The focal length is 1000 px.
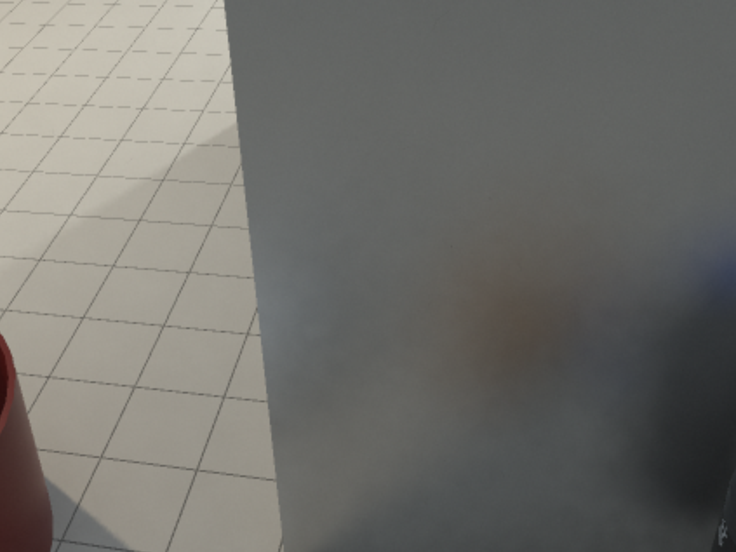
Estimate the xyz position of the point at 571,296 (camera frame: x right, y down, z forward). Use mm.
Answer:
(73, 7, 369)

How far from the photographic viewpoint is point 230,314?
602mm

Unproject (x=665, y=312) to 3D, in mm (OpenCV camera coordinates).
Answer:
(108, 13, 377)

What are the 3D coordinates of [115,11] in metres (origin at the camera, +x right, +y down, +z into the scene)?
(-0.252, -0.265, 0.971)

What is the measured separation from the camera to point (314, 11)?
0.961ft

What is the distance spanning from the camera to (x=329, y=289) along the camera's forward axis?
0.359m

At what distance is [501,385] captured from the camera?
394mm

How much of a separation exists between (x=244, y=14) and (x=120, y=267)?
0.378m

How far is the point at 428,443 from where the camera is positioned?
41.2 centimetres

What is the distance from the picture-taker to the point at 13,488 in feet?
1.368

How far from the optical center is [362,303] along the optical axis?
0.364 m

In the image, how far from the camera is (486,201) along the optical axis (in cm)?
34.0

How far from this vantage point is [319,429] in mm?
402
